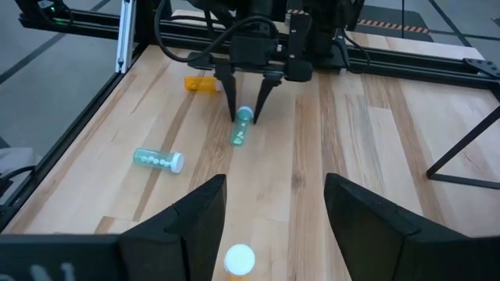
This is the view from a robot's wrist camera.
the white cap at (240,256) left/right of gripper: Left.
the white cap at (240,256) range from camera: 22.2 centimeters.
the bottle at (157,159) forward separation from the gripper tips along the tool axis: 20.7 centimeters.
